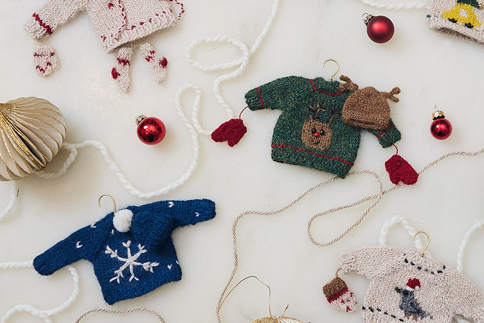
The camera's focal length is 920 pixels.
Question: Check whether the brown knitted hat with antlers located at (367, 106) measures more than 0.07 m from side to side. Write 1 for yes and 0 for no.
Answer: 0

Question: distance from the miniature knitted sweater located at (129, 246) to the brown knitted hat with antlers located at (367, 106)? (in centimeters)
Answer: 19.2 cm.

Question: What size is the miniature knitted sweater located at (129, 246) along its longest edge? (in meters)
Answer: 0.128 m.

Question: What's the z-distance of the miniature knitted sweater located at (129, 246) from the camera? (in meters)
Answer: 0.642 m.

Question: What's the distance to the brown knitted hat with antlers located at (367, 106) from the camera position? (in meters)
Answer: 0.639 m.

